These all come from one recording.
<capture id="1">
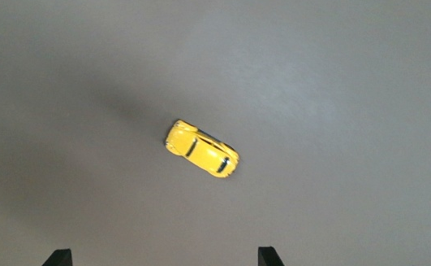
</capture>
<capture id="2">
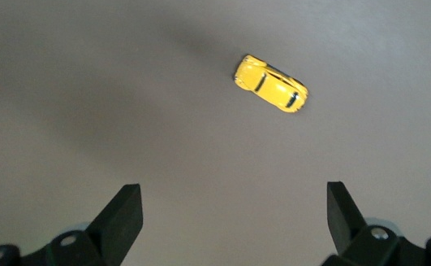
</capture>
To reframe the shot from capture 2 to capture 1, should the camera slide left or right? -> right
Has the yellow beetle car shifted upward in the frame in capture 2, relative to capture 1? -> yes
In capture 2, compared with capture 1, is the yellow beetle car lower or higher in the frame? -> higher
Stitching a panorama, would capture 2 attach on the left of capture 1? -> yes
